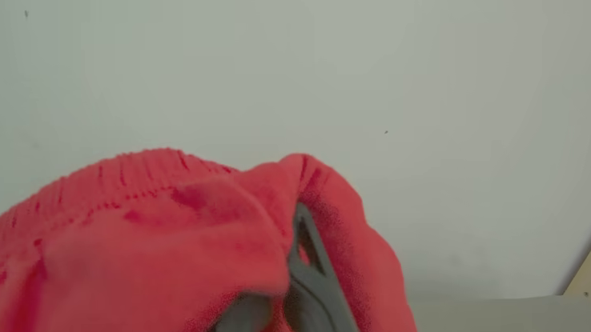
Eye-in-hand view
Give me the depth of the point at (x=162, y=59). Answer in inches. It's about 20 inches away.
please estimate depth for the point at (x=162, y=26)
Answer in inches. Approximately 20 inches.
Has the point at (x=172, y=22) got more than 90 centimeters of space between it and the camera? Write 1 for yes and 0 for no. 0
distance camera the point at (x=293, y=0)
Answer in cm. Roughly 54 centimeters.
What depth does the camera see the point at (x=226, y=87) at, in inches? That's 22 inches.
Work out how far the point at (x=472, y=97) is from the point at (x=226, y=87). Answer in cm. Roughly 44 centimeters in a straight line.
